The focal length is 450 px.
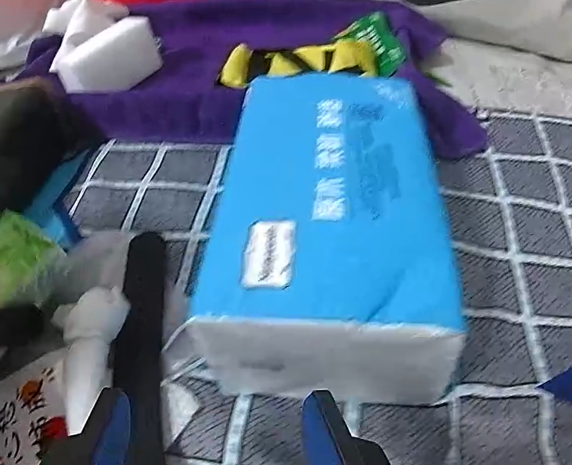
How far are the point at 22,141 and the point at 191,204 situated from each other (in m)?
0.12

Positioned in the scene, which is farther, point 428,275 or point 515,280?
point 515,280

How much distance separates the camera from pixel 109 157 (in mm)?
287

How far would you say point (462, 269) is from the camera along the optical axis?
8.01 inches

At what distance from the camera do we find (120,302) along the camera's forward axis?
0.18 meters

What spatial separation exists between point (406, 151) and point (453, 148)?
102 millimetres

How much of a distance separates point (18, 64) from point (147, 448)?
501 mm

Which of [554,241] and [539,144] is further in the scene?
[539,144]

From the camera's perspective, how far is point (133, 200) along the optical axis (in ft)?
0.84

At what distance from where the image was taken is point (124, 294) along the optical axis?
8.13 inches

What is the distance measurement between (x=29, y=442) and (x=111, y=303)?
2.82 inches

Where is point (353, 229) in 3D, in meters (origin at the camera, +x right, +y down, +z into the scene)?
(0.022, -0.001, 0.148)

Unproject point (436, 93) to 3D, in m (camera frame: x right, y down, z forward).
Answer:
(0.096, -0.087, 0.261)

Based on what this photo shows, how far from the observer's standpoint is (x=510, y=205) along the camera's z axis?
0.23 meters

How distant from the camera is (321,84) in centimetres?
21.9

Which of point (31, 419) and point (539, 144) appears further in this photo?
point (539, 144)

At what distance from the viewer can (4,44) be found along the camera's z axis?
419 millimetres

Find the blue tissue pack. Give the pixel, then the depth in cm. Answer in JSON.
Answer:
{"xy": [328, 235], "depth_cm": 14.7}
